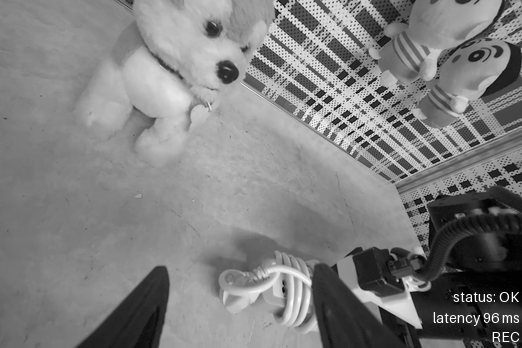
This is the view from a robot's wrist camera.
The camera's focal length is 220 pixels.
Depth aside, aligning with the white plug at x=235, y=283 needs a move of zero centimetres to the left and twelve centimetres down.
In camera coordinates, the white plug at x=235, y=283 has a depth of twenty-two centimetres.
